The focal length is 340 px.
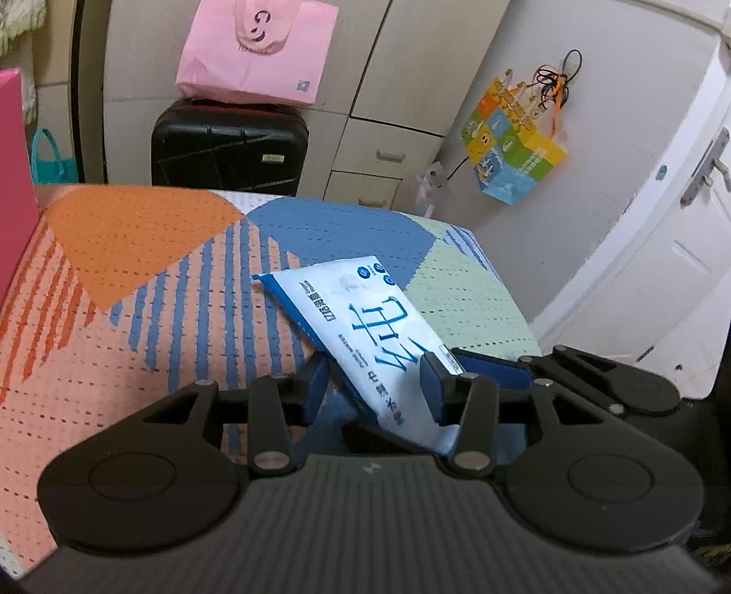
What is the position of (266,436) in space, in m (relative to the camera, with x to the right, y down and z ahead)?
(-0.023, 0.034, 0.067)

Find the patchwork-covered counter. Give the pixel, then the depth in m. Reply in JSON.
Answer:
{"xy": [137, 274], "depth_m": 0.161}

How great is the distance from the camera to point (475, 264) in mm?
285

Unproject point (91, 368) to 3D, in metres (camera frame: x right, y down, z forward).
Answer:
(-0.130, 0.040, 0.116)

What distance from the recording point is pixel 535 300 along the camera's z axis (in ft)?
2.32

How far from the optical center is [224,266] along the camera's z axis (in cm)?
18.9

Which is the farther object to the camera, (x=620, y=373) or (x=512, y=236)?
(x=512, y=236)

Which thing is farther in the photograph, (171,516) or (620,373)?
(620,373)

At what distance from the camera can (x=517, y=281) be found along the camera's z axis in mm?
761

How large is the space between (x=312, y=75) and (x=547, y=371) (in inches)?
28.03

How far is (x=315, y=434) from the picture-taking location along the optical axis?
0.14 m

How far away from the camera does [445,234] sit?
30.5 centimetres

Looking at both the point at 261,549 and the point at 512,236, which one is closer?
the point at 261,549

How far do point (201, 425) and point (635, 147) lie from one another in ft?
2.38

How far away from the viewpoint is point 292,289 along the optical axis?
0.17 m

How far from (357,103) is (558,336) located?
834 millimetres

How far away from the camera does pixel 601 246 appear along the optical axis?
55.5 cm

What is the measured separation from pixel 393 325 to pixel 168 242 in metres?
0.15
